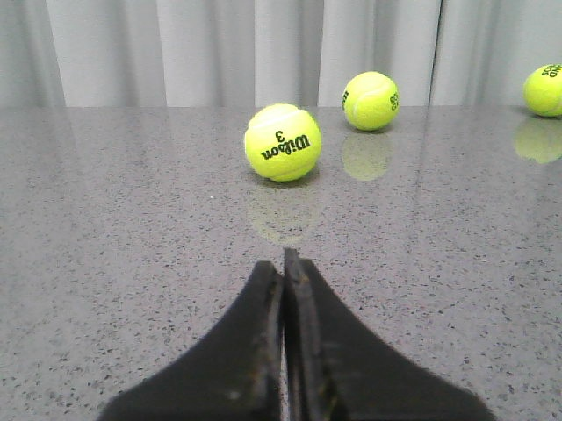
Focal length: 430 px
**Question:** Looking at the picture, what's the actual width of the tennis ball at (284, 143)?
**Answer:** 7 centimeters.

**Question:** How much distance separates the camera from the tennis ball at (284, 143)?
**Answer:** 35 centimeters.

